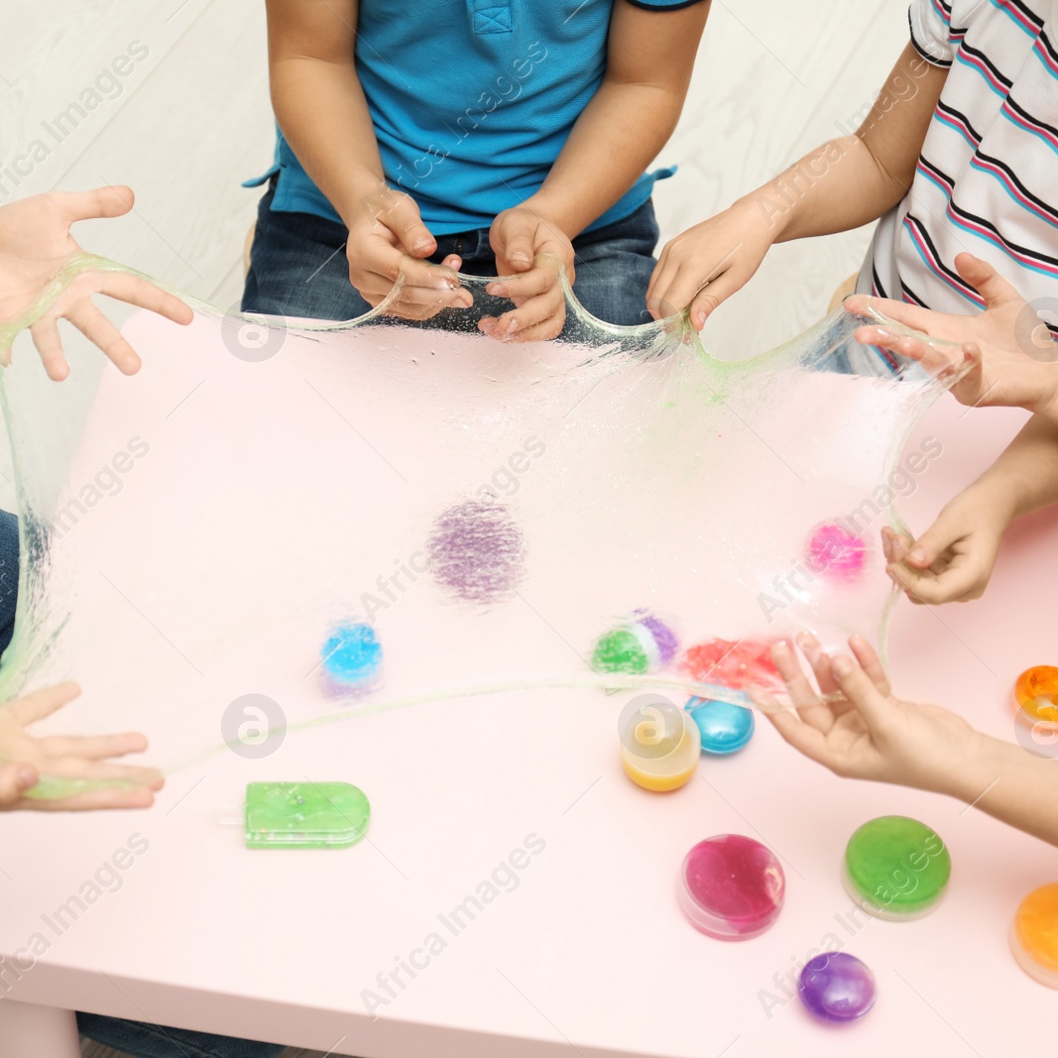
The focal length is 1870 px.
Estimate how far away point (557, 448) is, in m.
1.13
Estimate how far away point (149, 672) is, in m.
1.03
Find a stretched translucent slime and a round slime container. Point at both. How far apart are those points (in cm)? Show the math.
Stretched translucent slime: at (434, 511), depth ≈ 109.9 cm
Round slime container: at (731, 887), depth ≈ 100.0 cm
Gap in the image plane ≈ 25.7 cm
Depth gap = 109.9 − 100.0 = 9.9 cm
Straight-line distance = √(gap in the image plane² + depth gap²) = √(25.7² + 9.9²) = 27.5 cm
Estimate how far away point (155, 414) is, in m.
1.14
